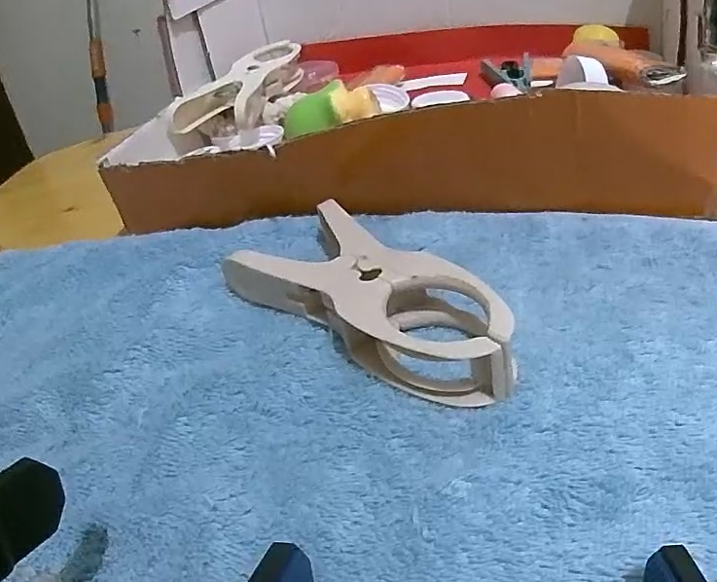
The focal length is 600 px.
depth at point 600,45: 0.29 m
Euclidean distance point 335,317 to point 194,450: 0.06 m
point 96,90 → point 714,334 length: 1.49 m
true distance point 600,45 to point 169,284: 0.24 m
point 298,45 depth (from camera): 0.38 m
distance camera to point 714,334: 0.15 m
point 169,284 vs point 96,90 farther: point 96,90
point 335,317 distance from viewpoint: 0.19 m
